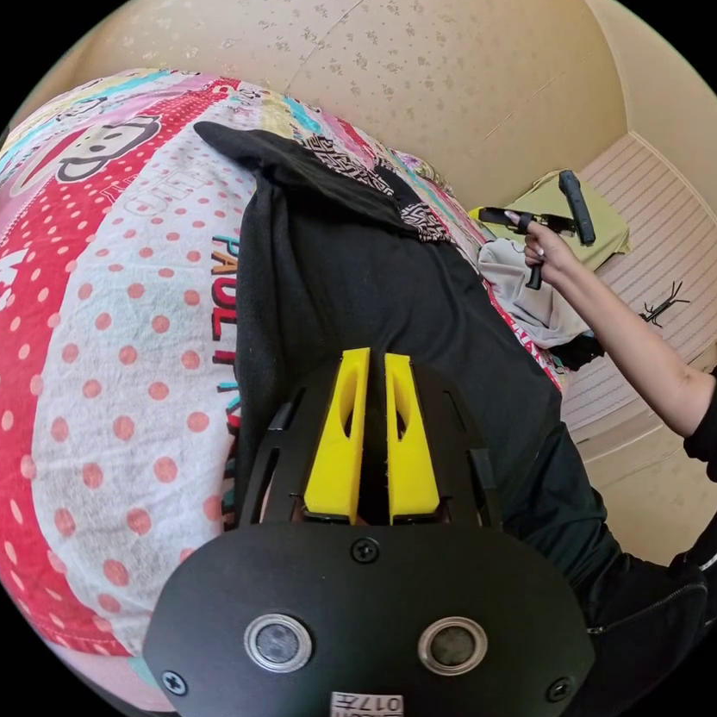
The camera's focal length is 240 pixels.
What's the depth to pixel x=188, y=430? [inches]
About 2.8 in
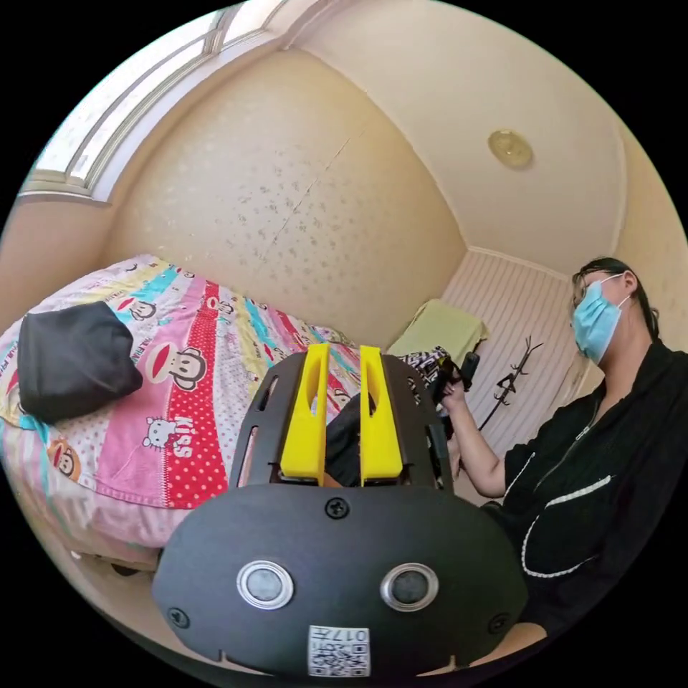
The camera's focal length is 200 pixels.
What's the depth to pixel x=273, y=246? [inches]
About 54.4 in
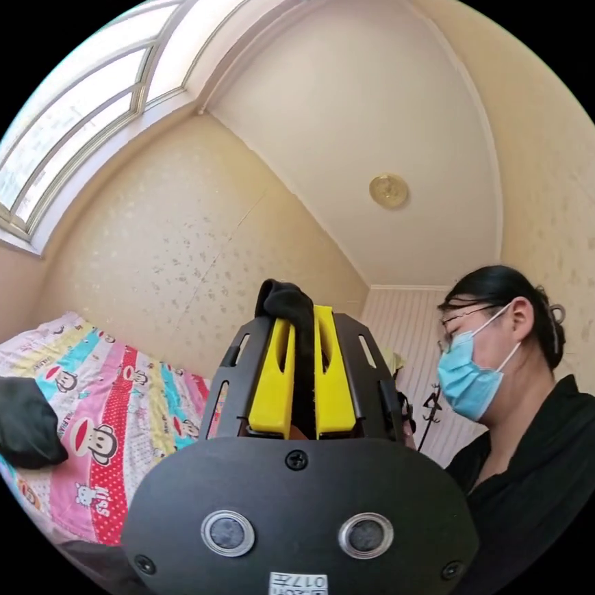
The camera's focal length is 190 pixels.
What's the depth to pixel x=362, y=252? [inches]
About 101.0 in
